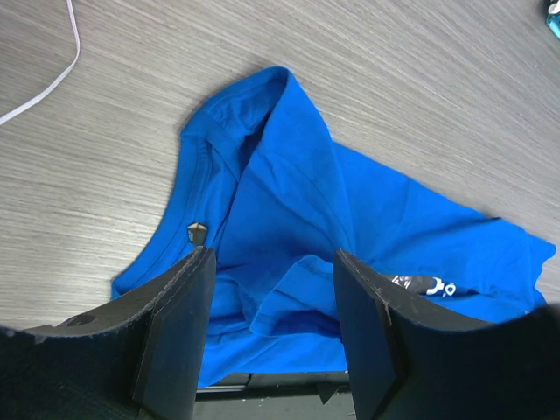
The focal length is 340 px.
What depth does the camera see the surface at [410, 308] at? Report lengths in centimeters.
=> Maybe 7.9 centimetres.
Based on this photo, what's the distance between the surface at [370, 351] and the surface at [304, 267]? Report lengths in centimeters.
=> Roughly 23.5 centimetres.
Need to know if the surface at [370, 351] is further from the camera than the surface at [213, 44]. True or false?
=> false
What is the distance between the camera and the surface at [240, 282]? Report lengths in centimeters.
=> The depth is 28.9 centimetres.
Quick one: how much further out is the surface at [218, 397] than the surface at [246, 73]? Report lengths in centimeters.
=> by 6.5 centimetres
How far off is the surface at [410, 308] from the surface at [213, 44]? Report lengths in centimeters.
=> Around 25.1 centimetres, point to point.
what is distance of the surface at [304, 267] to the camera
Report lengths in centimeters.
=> Close to 32.2 centimetres.
